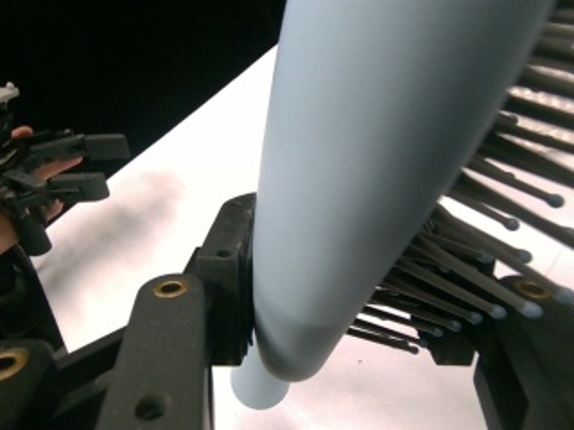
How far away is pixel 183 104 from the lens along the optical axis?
48.05 inches

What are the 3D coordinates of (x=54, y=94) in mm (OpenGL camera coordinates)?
(-566, 296, -960)

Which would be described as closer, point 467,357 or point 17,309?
point 467,357

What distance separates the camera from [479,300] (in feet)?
0.22

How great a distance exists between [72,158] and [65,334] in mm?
167

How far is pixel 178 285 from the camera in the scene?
74mm

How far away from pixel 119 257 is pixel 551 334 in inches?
15.77

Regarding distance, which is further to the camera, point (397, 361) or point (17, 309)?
point (17, 309)

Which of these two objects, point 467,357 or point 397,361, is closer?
point 467,357

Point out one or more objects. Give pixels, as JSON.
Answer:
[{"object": "brush", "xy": [382, 153]}]

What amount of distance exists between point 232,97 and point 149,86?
672 millimetres

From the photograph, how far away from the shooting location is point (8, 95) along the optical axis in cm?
33.9

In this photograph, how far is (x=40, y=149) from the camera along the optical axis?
36.5cm

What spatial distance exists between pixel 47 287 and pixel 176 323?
0.43 meters

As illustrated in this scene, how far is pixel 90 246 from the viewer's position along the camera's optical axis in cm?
43.8

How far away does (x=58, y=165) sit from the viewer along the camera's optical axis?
39.4cm

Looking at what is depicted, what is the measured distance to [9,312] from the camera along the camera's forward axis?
15.78 inches

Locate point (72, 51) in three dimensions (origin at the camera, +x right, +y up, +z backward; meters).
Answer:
(-0.527, 0.404, -0.965)
